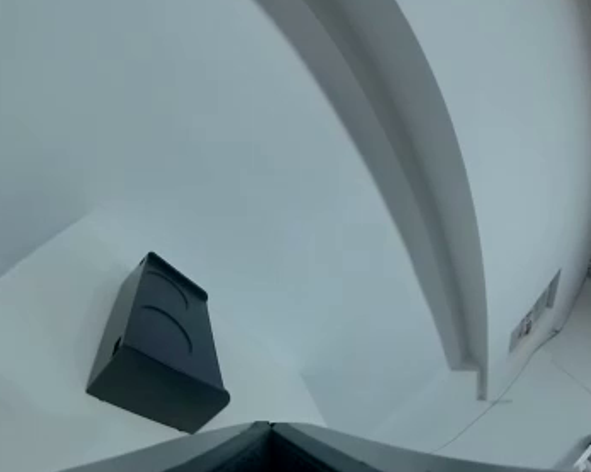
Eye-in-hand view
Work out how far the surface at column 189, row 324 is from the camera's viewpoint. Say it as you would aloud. thirty-one centimetres
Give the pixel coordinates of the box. column 160, row 346
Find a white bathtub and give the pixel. not found
